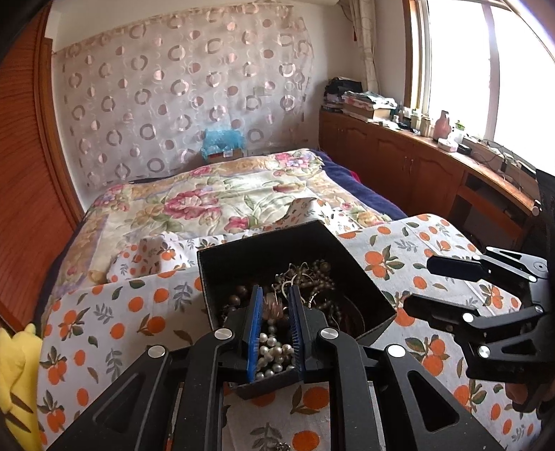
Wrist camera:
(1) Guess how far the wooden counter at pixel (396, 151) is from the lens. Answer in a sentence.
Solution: The depth of the wooden counter at pixel (396, 151) is 127.8 cm.
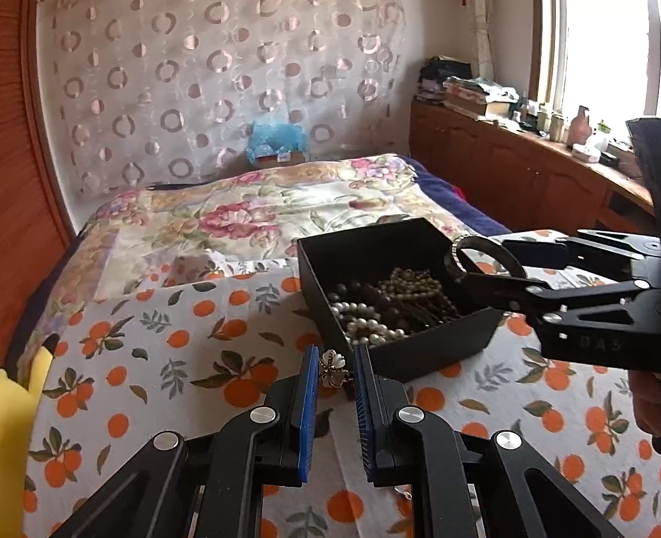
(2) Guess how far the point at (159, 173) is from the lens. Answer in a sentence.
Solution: The depth of the point at (159, 173) is 174.8 cm.
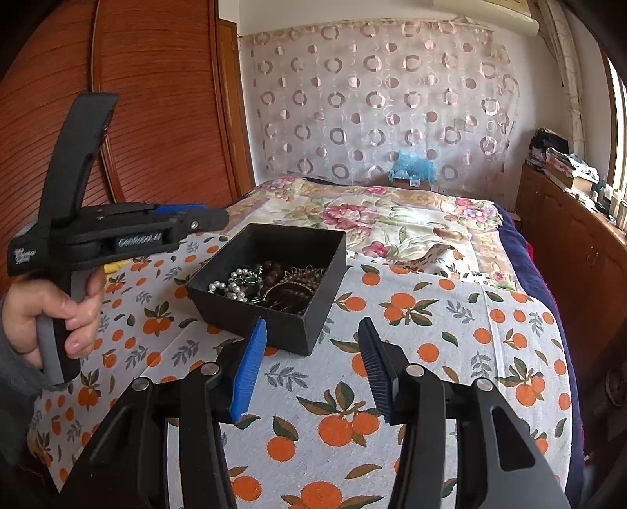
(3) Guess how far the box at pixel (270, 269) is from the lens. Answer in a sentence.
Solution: The depth of the box at pixel (270, 269) is 29.3 cm.
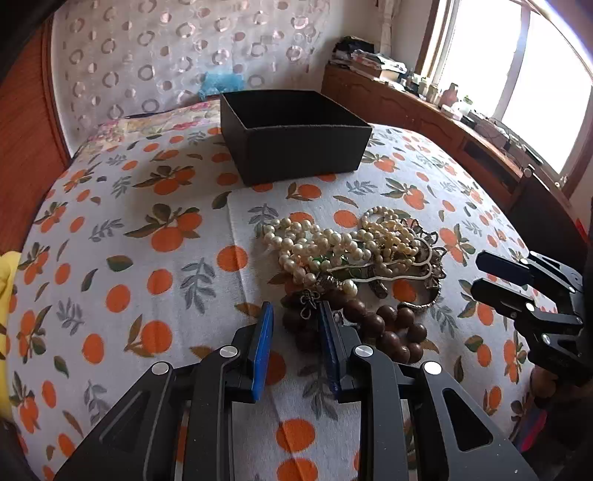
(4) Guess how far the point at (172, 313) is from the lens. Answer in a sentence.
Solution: The depth of the point at (172, 313) is 11.9 cm.
